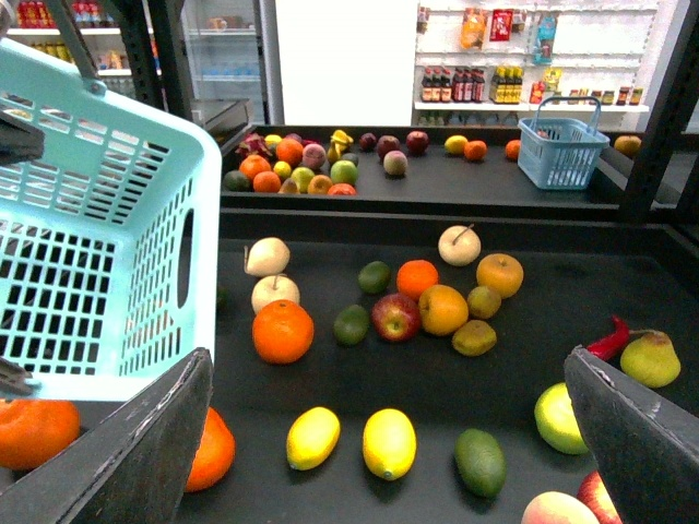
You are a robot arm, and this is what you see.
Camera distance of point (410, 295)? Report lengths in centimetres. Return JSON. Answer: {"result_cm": 82.5}
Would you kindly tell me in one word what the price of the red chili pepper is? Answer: Unknown
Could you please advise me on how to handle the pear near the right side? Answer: Please grip it gently around its wide body, so that it doesn't bruise or roll away.
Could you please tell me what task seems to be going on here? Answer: The robot seems to be handling a basket at a produce display, possibly to collect fruit.
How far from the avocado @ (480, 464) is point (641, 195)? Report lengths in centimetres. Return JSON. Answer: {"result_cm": 80.1}
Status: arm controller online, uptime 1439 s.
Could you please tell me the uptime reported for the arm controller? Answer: The arm controller's reported uptime is 1439 s.
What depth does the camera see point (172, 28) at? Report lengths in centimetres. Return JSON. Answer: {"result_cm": 85.6}
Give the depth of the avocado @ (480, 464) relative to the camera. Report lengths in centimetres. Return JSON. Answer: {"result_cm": 49.8}
